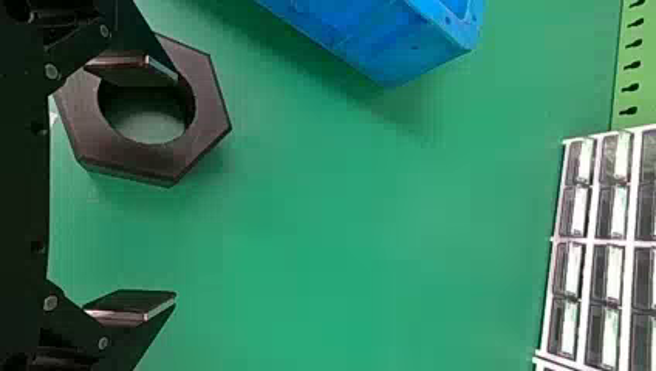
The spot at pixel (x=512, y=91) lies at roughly 0.47 metres from the camera.
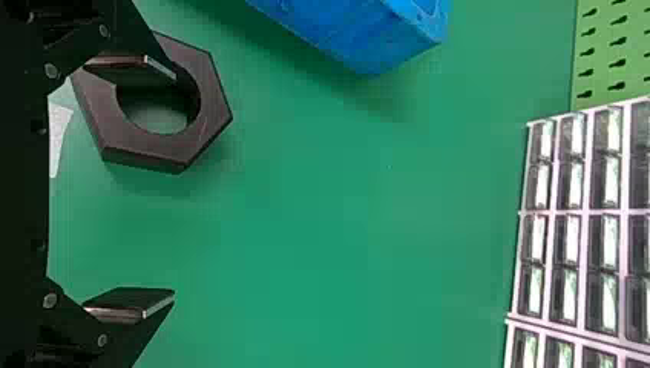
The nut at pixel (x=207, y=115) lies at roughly 0.23 metres from the camera.
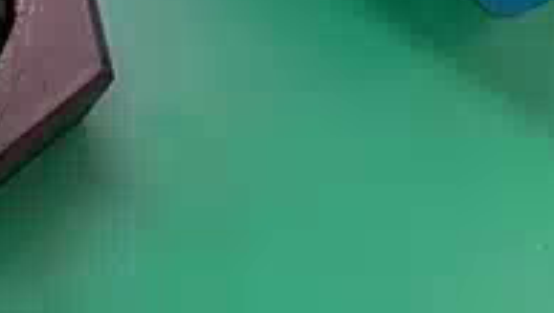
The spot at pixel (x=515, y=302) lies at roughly 0.26 metres from the camera.
